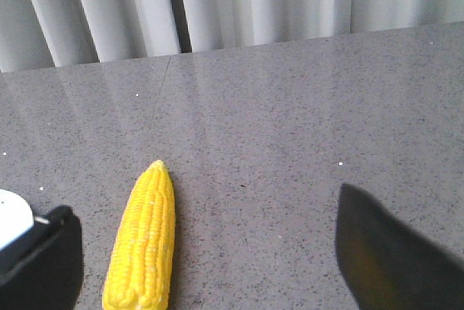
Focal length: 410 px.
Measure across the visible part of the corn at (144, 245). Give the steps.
True size ≈ 5.0 cm
Edge pixels: (115, 242), (174, 249)
Size in the image = sqrt((174 - 115)^2 + (249 - 242)^2) = 59 px
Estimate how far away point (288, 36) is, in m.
0.75
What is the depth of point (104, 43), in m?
0.77
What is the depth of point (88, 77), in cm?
71.1
